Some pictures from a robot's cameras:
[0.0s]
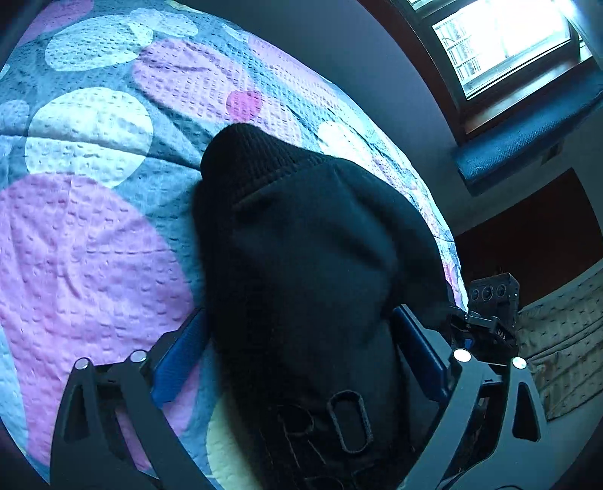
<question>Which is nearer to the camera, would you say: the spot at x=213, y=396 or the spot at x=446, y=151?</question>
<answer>the spot at x=213, y=396</answer>
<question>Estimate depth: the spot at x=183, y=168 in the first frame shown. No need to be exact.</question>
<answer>11 cm</answer>
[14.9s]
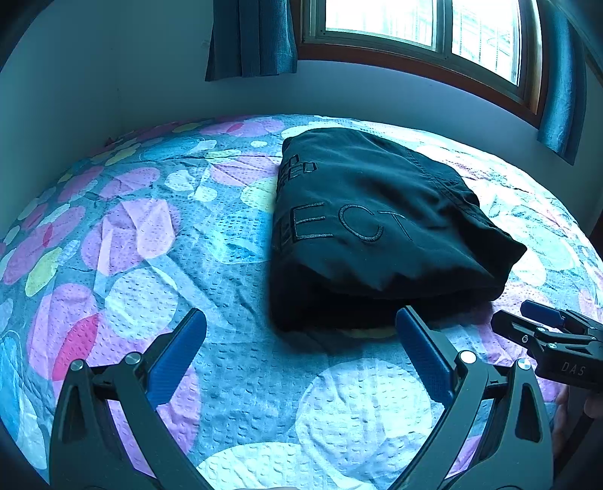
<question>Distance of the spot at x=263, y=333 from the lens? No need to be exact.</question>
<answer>17 cm</answer>
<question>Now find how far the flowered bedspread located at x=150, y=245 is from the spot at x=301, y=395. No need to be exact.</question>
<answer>23 cm</answer>
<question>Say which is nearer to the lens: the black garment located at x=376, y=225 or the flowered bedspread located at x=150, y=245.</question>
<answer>the black garment</answer>
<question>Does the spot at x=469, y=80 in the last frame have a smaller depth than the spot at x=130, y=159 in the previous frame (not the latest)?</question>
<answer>nope</answer>
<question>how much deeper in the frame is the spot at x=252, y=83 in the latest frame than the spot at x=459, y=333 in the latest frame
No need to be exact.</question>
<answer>54 cm</answer>
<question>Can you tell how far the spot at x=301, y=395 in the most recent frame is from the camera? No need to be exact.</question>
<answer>13 cm</answer>
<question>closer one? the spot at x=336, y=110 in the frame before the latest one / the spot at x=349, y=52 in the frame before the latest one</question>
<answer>the spot at x=336, y=110 in the frame before the latest one</answer>
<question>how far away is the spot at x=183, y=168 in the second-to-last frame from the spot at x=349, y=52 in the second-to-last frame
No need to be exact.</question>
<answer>57 cm</answer>
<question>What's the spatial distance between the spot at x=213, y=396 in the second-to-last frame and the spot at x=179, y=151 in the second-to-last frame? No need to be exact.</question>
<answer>13 cm</answer>
